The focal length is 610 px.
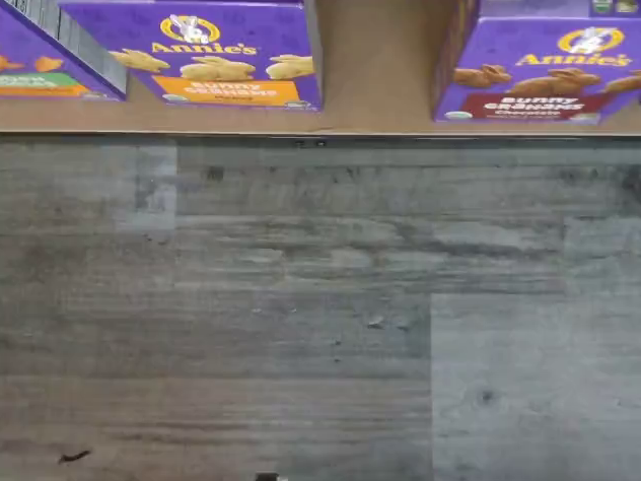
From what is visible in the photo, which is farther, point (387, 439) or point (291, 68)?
point (387, 439)

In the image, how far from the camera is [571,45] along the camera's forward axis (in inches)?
14.07

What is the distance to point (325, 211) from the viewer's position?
596 mm

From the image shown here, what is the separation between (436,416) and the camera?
0.57 metres

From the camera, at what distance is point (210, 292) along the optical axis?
1.954 feet

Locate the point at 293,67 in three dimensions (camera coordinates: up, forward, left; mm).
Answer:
(119, 424, 18)

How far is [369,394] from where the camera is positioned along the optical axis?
1.901 ft

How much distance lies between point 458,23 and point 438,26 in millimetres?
151

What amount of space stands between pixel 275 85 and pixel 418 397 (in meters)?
0.31

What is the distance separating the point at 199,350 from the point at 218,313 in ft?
0.13

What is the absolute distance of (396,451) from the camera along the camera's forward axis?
0.57 m

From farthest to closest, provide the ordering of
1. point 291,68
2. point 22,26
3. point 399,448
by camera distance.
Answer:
point 399,448, point 291,68, point 22,26

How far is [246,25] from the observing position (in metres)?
0.36

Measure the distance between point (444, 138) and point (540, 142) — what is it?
91mm

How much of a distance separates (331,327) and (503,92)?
10.56 inches

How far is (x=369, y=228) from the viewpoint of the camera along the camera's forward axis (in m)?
0.59

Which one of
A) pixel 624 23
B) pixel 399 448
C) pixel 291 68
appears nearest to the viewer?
pixel 624 23

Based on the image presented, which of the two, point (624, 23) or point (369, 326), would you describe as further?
point (369, 326)

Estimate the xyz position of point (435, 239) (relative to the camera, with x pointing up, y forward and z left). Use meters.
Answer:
(0.000, 0.587, -0.111)

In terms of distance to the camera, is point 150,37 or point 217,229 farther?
point 217,229

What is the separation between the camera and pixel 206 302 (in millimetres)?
595

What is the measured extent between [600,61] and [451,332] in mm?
286

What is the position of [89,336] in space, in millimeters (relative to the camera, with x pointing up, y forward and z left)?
(-93, 599, 224)
